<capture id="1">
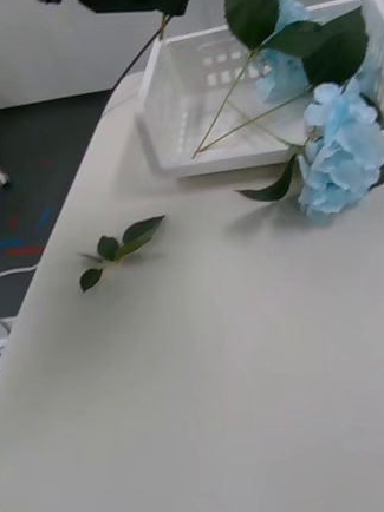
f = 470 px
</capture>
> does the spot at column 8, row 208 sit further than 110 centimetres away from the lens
Yes
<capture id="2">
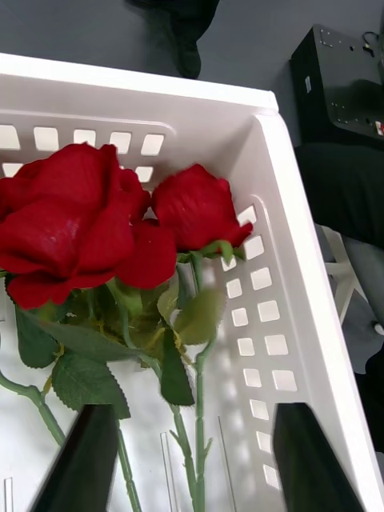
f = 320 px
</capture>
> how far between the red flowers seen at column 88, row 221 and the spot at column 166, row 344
8.7 centimetres
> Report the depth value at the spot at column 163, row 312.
19.1 centimetres
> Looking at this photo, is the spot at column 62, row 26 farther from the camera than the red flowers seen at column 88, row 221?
Yes
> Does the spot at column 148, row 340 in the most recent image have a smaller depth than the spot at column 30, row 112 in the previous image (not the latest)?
Yes
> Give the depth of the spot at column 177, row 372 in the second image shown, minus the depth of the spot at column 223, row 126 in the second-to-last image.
-59.6 centimetres
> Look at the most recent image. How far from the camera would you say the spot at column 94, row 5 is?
134.3 centimetres
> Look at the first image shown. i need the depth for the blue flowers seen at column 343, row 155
54.2 centimetres
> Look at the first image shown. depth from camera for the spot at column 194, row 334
52.1 centimetres
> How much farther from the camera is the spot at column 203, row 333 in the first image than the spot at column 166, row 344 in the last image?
33.5 centimetres
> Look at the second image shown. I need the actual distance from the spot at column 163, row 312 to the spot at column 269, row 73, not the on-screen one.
175.8 centimetres
